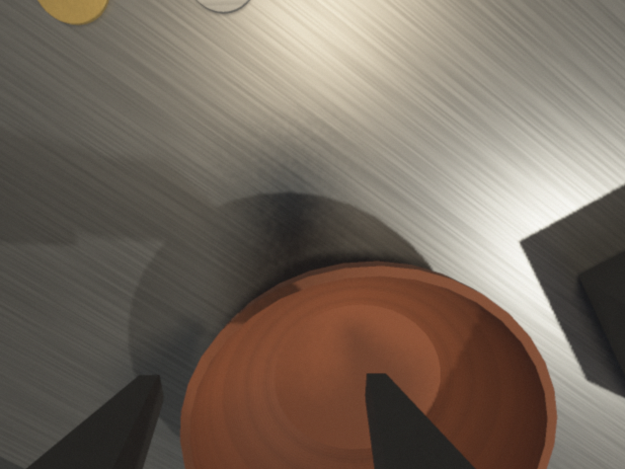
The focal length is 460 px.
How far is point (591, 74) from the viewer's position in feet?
0.486

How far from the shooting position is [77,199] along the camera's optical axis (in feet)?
0.518

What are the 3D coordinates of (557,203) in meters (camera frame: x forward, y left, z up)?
(0.160, -0.086, 0.011)

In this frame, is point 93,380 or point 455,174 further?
point 93,380

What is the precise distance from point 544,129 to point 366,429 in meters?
0.128

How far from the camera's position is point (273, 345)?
0.167m

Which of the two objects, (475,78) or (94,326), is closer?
(475,78)

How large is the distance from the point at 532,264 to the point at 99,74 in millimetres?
162

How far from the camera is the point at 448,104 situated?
150 millimetres

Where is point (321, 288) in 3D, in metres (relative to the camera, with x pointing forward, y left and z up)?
(0.154, -0.003, -0.018)

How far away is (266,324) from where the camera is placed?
0.517 feet

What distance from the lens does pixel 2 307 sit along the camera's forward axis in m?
0.169

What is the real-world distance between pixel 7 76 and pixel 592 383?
0.781 feet

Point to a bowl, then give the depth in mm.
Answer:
(324, 358), 172 mm

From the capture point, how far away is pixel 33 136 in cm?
15.2

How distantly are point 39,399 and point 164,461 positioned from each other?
0.055 meters

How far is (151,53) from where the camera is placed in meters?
0.145
